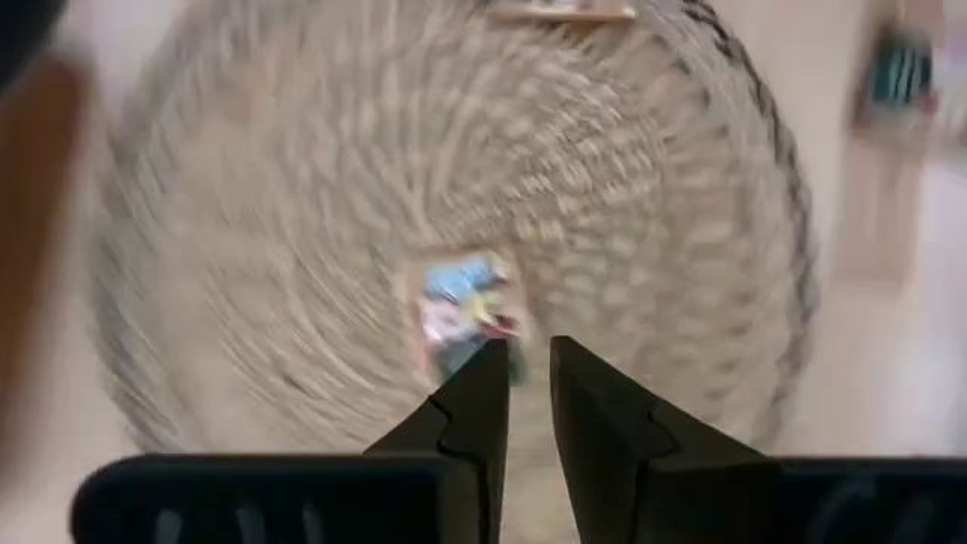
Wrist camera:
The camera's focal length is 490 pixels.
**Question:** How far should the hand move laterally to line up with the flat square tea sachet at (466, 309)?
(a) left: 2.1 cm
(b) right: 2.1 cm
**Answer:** (a)

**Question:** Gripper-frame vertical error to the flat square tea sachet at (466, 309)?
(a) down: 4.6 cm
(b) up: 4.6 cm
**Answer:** (a)

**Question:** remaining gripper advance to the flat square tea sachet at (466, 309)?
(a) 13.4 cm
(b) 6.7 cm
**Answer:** (a)

